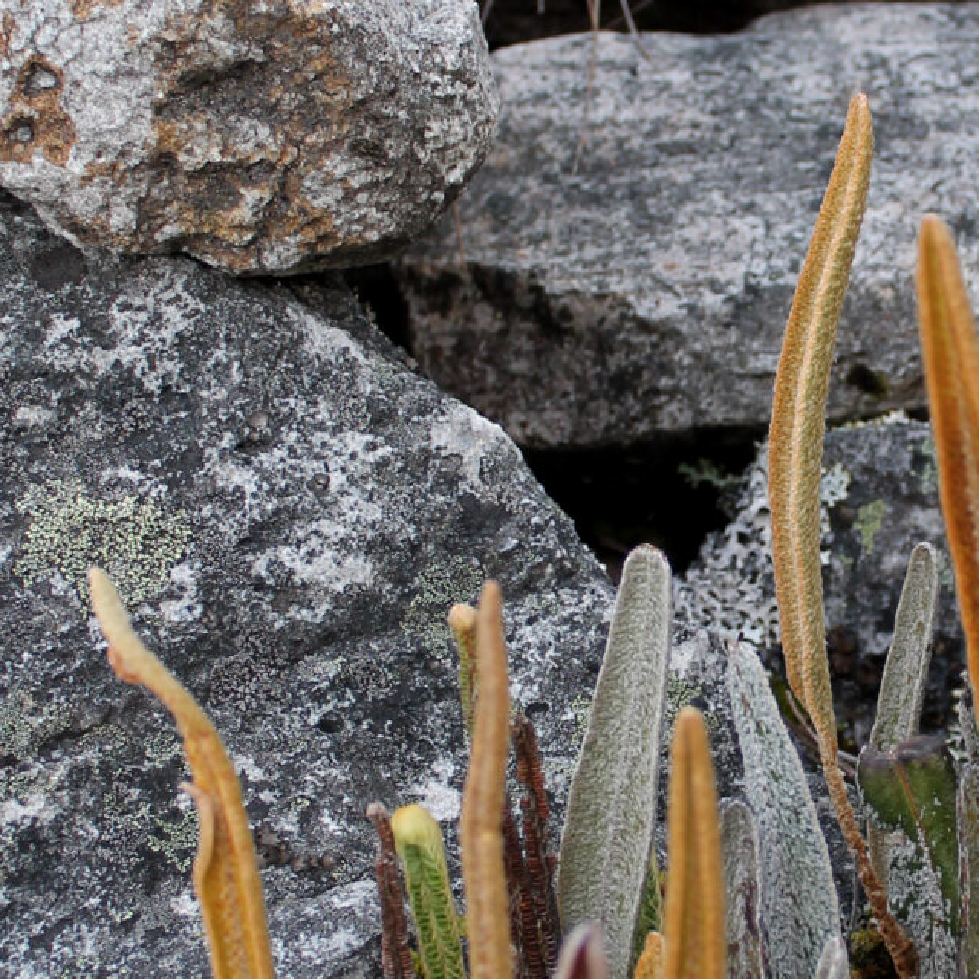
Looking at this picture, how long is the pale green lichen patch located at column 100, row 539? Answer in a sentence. Tip to tip, the pale green lichen patch located at column 100, row 539 measures about 3.7 centimetres.
